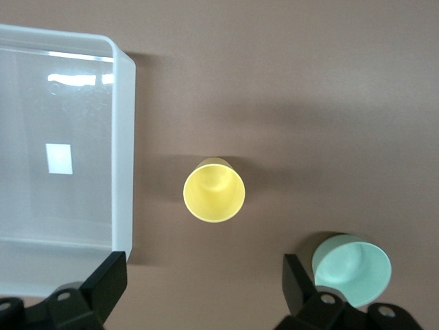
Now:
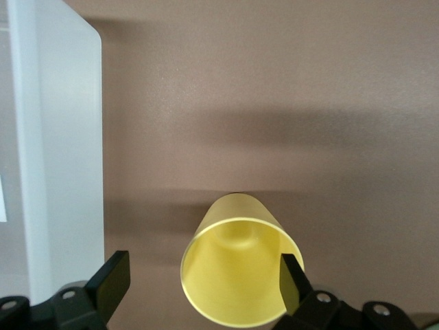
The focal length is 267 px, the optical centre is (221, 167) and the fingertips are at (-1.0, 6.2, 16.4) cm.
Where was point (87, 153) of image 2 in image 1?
[128, 133]
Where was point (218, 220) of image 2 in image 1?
[201, 166]
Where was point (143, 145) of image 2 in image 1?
[158, 128]
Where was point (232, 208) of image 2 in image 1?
[210, 162]
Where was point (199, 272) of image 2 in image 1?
[192, 198]
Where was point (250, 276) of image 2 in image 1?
[219, 202]
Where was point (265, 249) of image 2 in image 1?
[228, 189]
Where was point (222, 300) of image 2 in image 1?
[204, 211]
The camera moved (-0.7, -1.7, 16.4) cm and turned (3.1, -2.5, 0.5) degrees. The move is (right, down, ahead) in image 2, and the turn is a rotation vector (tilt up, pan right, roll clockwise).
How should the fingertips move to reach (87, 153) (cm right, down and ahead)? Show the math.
In image 1: (128, 133)
Lens distortion: small
With the camera's turn undone = (128, 133) rotated by (-3.1, 2.5, -0.5) degrees = (141, 149)
Shift in x = 141 - 87 = 54 px
Pixels from centre = 141 - 221 = -80 px
Depth = (focal length * move right - pixels from centre * move ahead) / shift = (267 * (-0.7) - (-80) * 16.4) / 54 = (-186.9 - (-1312)) / 54 = 1125.1 / 54 = 20.8 cm
Right of the camera = (x - centre x) * depth / focal length = (87 - 221) * 20.8 / 267 = -10.4 cm
Down from the camera = (y - centre y) * depth / focal length = (153 - 167) * 20.8 / 267 = -1.1 cm
Offset = (right, down, depth) - fingertips = (-10.4, -1.1, 20.8) - (-1.0, 6.2, 16.4) = (-9.4, -7.3, 4.4) cm
Is that point where the fingertips would close? no
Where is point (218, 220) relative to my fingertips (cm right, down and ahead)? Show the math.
In image 1: (201, 166)
Lens distortion: small
With the camera's turn undone = (201, 166) rotated by (-3.1, 2.5, -0.5) degrees = (213, 181)
Shift in y = 181 - 220 = -39 px
Pixels from centre = 181 - 167 = 14 px
Depth = (focal length * move down - pixels from centre * move ahead) / shift = (267 * (-1.7) - 14 * 16.4) / (-39) = (-453.9 - 229.6) / (-39) = -683.5 / (-39) = 17.5 cm
Right of the camera = (x - centre x) * depth / focal length = (218 - 221) * 17.5 / 267 = -0.2 cm
Down from the camera = (y - centre y) * depth / focal length = (220 - 167) * 17.5 / 267 = 3.5 cm
Offset = (right, down, depth) - fingertips = (-0.2, 3.5, 17.5) - (-1.0, 6.2, 16.4) = (0.8, -2.7, 1.1) cm
Is that point where the fingertips would close? no
